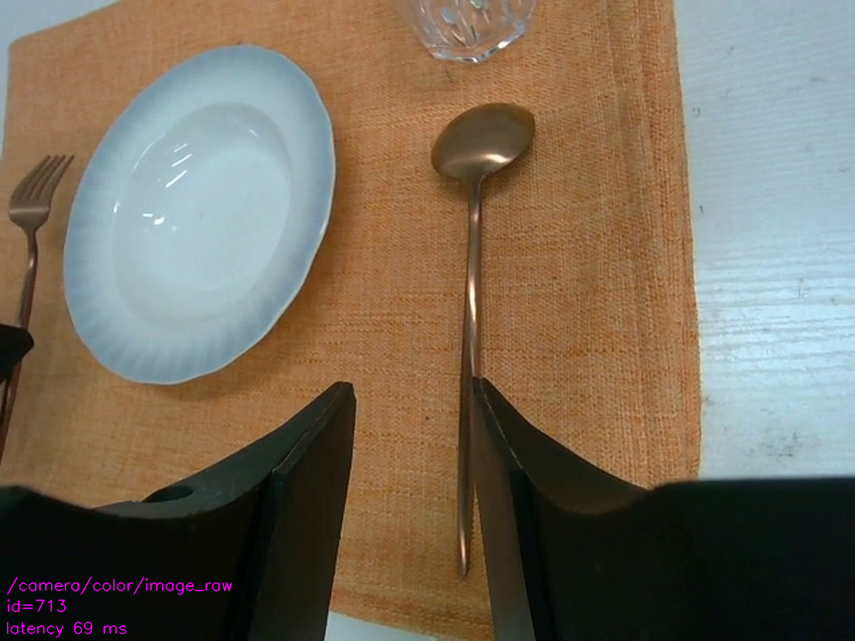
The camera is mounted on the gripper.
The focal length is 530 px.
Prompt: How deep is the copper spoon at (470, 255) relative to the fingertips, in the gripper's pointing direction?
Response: 3.6 inches

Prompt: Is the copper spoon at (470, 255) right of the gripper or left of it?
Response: right

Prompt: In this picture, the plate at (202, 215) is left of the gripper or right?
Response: left

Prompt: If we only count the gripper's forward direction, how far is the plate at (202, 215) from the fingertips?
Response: 6.3 inches

